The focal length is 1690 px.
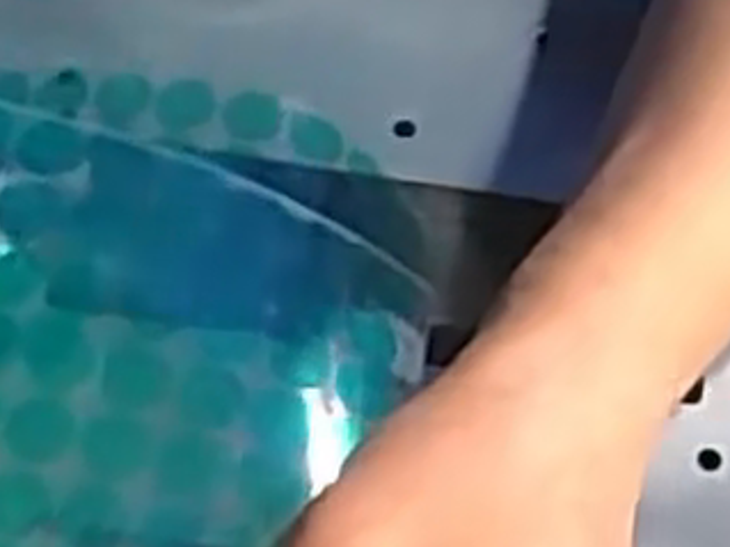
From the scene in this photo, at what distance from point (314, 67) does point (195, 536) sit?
13.0cm

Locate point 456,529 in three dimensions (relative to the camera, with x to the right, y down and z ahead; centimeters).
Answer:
(1.3, 3.8, 24.5)

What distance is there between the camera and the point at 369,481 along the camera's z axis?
25.3 cm

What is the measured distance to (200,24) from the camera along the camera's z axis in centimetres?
37.4

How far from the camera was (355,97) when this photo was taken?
1.192 feet

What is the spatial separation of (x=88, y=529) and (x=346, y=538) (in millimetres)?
47

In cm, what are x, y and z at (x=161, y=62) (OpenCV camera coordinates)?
(-4.4, -4.5, 36.5)

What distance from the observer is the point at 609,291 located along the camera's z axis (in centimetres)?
27.7

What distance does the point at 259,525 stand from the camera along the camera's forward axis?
27.1 centimetres

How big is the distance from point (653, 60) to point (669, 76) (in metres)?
0.010

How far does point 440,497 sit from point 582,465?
2.6 cm

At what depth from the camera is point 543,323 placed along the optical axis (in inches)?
10.78

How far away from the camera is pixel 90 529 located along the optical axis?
10.56 inches

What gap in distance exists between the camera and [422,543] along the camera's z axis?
0.801 feet

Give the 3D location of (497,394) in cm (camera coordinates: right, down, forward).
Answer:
(2.1, 1.9, 26.0)

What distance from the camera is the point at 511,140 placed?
14.15 inches
